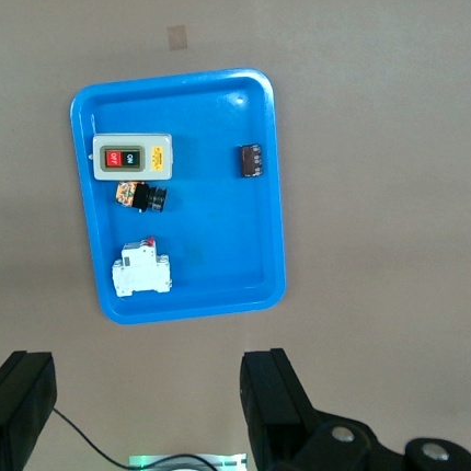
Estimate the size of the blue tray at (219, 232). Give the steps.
True size: about 33.0 cm
Edges: (168, 77), (196, 316)
Apparent size = sqrt((196 - 168)^2 + (316 - 77)^2) = 241 px
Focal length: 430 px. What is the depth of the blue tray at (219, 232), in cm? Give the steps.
Distance from the camera = focal length * true size / apparent size = 430 * 33.0 / 241 = 58.9 cm
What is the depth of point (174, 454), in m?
0.687
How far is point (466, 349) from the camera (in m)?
0.656
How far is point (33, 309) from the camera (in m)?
0.631
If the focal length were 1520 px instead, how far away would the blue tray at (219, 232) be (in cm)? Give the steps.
Distance from the camera = focal length * true size / apparent size = 1520 * 33.0 / 241 = 208.1 cm
